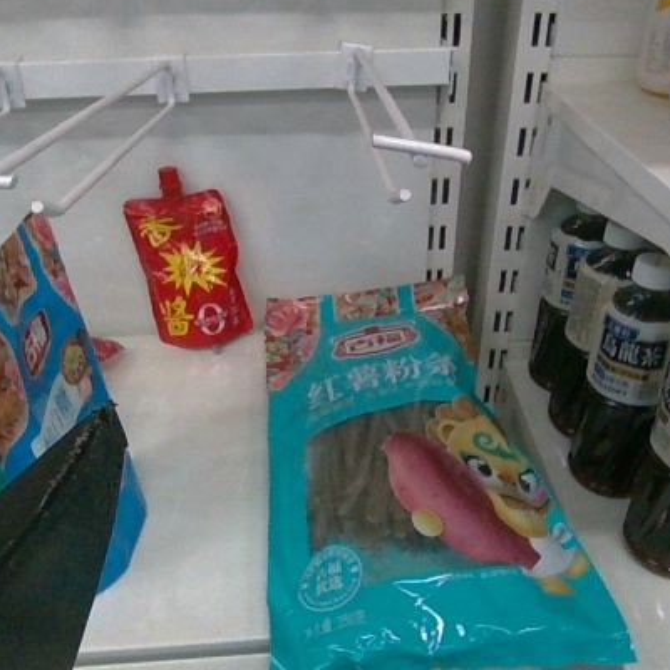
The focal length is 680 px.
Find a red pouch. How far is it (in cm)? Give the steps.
Pixel: (186, 268)
Edges: (163, 168), (214, 345)
Size in pixels = √((214 − 163)² + (345 − 168)²) = 184 px
Physical size ≈ 17.8 cm
Depth = focal length × physical size / size in pixels = 680 × 17.8 / 184 = 65.8 cm
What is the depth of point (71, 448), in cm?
8.6
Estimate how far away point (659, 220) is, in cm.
39.0
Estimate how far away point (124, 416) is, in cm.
58.7
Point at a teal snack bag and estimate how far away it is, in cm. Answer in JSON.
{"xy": [429, 496], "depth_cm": 43.7}
